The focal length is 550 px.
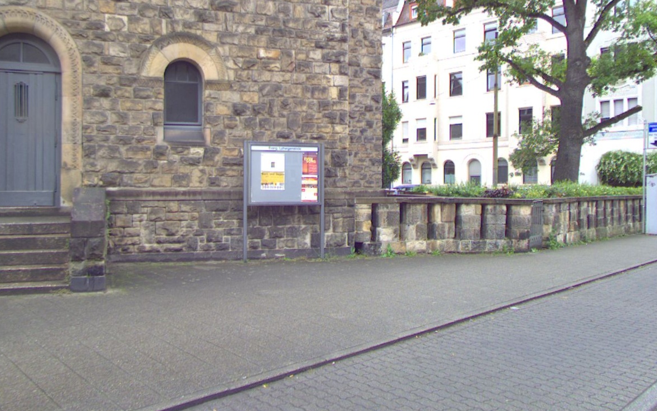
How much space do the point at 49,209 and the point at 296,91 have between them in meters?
4.60

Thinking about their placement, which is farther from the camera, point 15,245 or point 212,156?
point 212,156

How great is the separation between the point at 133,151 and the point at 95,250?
2.71m

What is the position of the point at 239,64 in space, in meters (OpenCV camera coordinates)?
(-1.57, -2.38, 9.52)

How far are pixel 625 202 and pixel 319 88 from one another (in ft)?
35.1

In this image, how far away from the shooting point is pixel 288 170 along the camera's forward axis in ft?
31.5

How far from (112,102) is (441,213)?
6.45 metres

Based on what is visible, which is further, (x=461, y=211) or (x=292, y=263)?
(x=461, y=211)

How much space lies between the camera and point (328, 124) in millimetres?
10188

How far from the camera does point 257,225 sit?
964 centimetres

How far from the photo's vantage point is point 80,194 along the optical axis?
22.5ft

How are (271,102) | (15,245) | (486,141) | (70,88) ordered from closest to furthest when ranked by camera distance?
(15,245), (70,88), (271,102), (486,141)

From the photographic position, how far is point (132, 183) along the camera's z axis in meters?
8.93

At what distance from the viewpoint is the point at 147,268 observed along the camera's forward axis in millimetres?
8244

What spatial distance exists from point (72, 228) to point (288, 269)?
336 centimetres

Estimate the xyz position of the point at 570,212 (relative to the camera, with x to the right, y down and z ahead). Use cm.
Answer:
(559, 14, 1345)

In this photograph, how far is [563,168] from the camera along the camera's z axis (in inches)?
1017

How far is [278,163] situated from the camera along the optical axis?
9542 millimetres

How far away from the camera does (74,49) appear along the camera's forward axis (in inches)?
335

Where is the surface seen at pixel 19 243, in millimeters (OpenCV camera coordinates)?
(-4101, 485, 7027)

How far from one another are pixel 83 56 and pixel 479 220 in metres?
7.92

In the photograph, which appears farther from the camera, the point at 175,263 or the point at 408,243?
the point at 408,243

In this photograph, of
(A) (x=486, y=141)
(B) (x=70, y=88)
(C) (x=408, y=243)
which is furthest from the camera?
(A) (x=486, y=141)
